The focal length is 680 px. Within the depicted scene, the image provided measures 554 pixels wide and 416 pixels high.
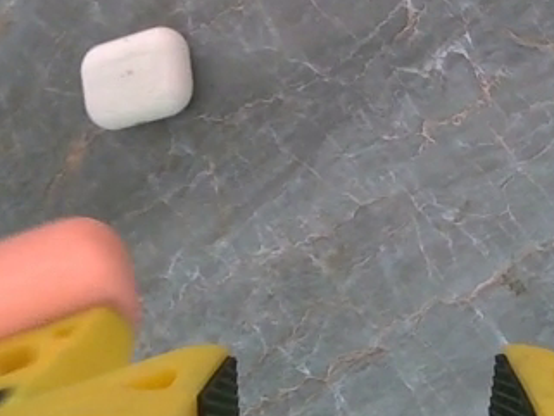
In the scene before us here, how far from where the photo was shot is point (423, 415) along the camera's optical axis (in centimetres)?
28.8

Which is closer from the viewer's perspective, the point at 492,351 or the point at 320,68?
the point at 492,351

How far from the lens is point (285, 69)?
1.044ft

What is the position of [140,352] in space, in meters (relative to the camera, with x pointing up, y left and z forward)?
(-0.070, 0.066, 0.354)

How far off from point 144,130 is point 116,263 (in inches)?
6.68

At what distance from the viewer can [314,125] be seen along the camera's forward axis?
1.020 ft

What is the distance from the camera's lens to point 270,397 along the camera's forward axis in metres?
0.321

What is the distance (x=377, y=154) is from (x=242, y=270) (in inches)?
3.35

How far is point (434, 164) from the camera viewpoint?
0.285 metres

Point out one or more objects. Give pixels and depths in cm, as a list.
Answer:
- white case (135, 76): 33.1 cm

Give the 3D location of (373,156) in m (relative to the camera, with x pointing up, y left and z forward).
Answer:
(0.023, -0.043, 0.298)

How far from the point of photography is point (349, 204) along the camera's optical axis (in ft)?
0.995

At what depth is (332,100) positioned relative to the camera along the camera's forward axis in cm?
30.7

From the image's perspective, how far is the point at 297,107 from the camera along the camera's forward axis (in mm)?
315

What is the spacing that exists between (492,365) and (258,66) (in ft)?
0.562

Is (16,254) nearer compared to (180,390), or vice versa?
(180,390)

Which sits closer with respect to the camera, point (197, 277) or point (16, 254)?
point (16, 254)

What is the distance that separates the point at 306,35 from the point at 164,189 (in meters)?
0.105
